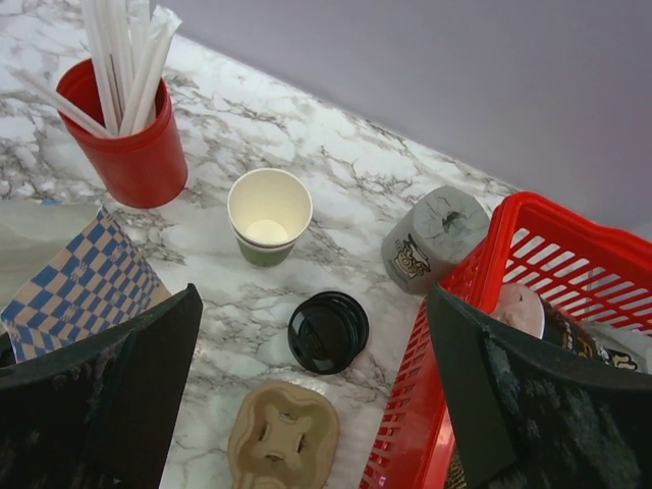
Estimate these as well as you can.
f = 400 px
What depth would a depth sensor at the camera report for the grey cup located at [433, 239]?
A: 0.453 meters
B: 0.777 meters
A
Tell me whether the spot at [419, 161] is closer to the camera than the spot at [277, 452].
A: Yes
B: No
B
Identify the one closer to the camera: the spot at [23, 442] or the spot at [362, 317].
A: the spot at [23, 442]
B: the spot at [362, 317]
A
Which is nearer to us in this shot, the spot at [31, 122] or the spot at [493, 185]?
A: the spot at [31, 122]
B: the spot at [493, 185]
A
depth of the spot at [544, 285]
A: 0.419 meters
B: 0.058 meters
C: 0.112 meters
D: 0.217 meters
A
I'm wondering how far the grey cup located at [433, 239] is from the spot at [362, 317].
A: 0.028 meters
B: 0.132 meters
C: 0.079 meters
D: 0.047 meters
B
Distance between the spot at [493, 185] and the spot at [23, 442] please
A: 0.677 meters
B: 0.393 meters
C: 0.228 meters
A
